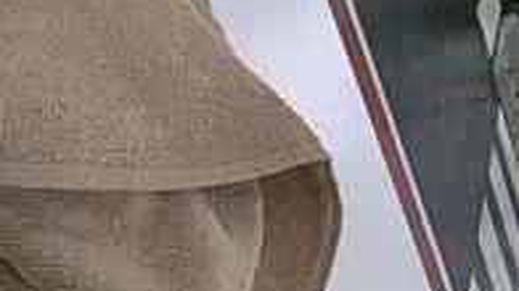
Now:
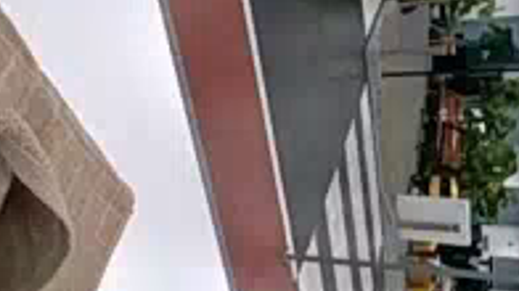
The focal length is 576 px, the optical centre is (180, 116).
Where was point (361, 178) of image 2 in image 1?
[514, 210]
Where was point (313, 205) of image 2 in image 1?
[466, 242]
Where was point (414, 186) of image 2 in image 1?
out of view
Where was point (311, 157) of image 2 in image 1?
[453, 189]
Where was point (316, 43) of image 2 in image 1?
[439, 67]
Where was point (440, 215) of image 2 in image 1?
out of view
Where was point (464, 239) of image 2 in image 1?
out of view
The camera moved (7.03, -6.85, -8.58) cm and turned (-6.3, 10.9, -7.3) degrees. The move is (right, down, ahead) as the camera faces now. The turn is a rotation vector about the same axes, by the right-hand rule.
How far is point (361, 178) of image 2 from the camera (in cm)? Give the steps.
Match in image 1: (514, 210)
Lens distortion: small
Corrected for the turn = (514, 210) rotated by (6.3, -10.9, 7.3) degrees = (368, 172)
Parallax in x = 368 − 361 = 7 px, too small to triangulate
Estimated depth ≈ 619.6 cm
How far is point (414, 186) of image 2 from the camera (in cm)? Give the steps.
Match in image 1: out of view, so can't triangulate
Estimated depth ≈ 1013.7 cm
